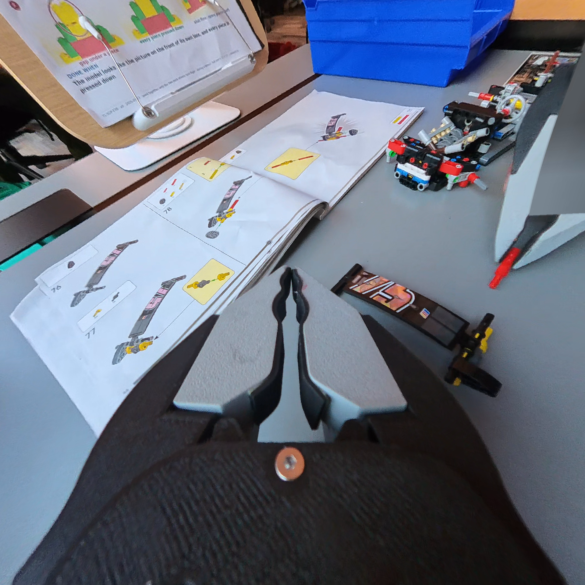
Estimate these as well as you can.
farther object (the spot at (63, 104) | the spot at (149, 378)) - the spot at (63, 104)
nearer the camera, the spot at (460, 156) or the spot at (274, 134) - the spot at (460, 156)
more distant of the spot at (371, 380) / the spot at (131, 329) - the spot at (131, 329)
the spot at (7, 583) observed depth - 12.9 centimetres
